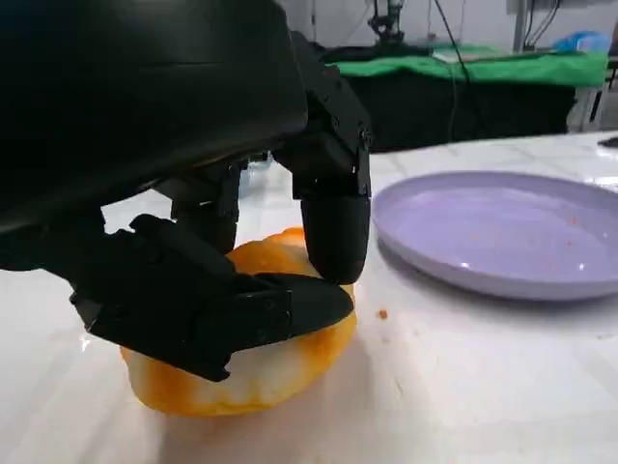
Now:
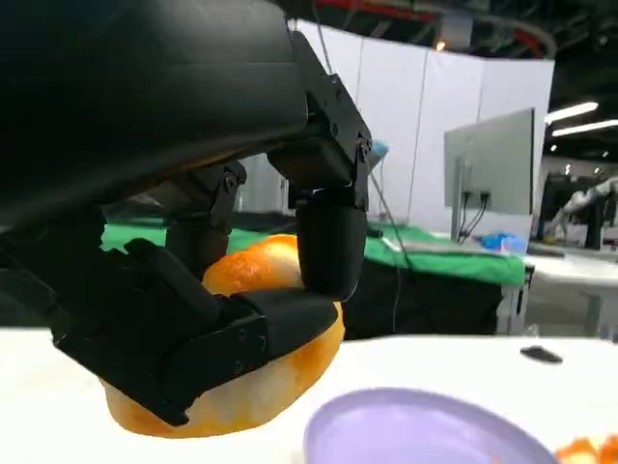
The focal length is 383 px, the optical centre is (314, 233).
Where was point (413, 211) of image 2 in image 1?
[466, 28]
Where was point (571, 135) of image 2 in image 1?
out of view
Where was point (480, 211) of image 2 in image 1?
[551, 11]
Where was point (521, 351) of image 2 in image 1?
[599, 143]
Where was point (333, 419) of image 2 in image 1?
[399, 200]
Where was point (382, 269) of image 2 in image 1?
[436, 83]
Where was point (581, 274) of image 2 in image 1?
out of view
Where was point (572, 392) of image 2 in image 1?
out of view
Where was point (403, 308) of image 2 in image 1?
[459, 126]
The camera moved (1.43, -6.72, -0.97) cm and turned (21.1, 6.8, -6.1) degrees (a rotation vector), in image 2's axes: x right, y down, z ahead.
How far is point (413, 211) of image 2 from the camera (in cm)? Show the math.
Same point in image 1: (466, 28)
Lens distortion: small
With the camera's turn undone = (466, 28) rotated by (-21.1, -6.8, 6.1) degrees = (413, 202)
Shift in y = 202 - 211 = -9 px, too small to triangulate
Depth by eye ~ 231.8 cm
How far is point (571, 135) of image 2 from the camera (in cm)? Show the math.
Same point in image 1: out of view, so can't triangulate
Depth by eye ~ 445.7 cm
